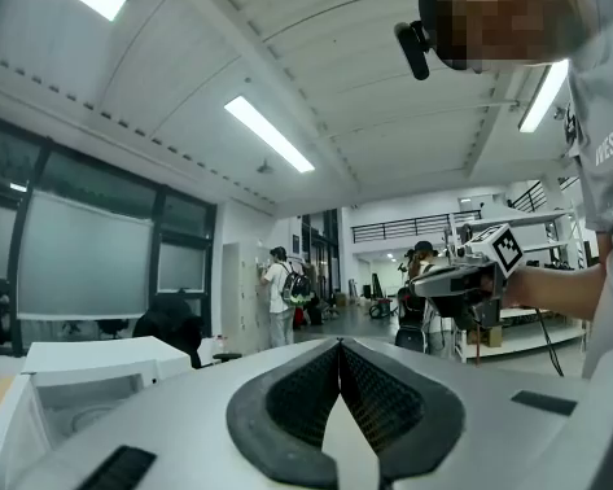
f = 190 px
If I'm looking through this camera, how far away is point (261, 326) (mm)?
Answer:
2958 mm.
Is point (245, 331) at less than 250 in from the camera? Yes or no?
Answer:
Yes.
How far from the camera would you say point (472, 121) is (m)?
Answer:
1.542 m.
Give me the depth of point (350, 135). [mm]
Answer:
2134 mm.
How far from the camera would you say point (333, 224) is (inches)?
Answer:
208.8 in.
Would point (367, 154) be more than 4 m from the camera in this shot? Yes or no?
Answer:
No.
